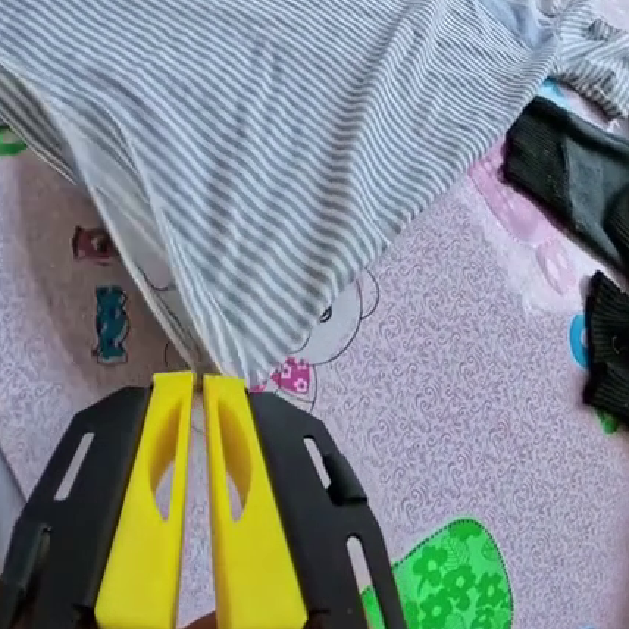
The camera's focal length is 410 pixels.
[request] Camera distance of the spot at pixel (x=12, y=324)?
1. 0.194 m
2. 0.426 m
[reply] 1
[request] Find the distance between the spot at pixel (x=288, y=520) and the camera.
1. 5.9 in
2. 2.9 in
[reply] 2
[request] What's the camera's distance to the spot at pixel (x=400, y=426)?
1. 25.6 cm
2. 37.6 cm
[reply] 1
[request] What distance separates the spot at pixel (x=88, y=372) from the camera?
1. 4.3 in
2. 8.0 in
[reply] 2
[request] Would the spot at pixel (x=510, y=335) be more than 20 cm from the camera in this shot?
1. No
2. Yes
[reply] 2
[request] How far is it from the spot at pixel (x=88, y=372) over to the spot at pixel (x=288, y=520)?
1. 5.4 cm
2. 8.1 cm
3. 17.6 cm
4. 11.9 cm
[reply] 3
